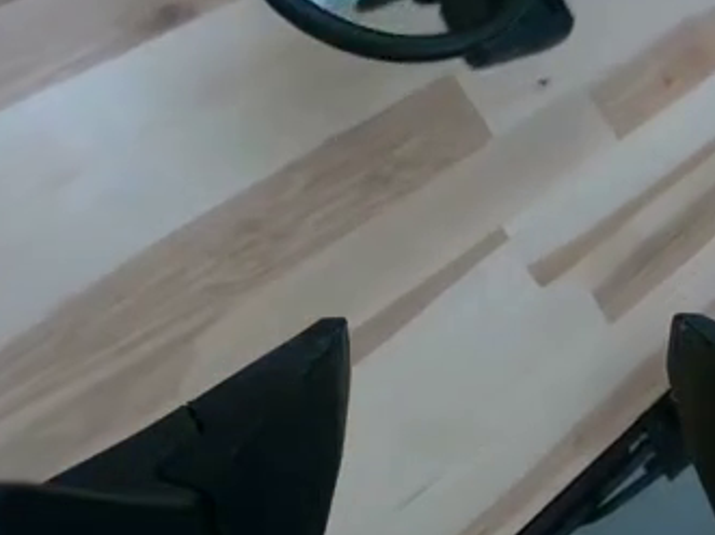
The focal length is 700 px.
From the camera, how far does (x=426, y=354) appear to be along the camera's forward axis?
0.377 metres

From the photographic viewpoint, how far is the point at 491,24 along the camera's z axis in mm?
253

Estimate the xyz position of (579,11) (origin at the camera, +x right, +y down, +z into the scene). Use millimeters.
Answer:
(140, -162, 419)

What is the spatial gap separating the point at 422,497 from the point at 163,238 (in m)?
0.185

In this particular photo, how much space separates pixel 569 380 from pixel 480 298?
0.237ft

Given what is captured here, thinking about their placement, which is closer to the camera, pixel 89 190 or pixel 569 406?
pixel 89 190

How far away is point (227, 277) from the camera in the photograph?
1.167 ft

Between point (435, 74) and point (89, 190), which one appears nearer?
point (89, 190)

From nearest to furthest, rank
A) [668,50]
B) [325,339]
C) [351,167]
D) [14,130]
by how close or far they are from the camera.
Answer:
[325,339] < [14,130] < [351,167] < [668,50]

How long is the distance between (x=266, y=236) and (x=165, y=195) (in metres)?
0.052

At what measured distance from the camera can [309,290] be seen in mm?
365

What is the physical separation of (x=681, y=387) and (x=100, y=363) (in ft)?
0.960

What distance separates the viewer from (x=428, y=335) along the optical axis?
37.8 centimetres

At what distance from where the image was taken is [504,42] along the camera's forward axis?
0.861 ft

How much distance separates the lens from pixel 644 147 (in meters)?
0.422

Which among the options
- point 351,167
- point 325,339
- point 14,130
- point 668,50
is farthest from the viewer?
point 668,50

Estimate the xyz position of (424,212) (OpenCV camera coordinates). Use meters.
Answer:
(0.038, -0.031, 0.383)

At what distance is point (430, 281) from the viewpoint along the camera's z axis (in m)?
0.381

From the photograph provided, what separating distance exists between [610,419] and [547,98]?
0.195 meters

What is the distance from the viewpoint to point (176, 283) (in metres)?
0.350

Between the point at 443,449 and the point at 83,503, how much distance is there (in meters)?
0.344

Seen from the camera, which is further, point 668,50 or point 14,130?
point 668,50

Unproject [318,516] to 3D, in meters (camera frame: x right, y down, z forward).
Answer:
(-0.005, 0.031, 0.091)
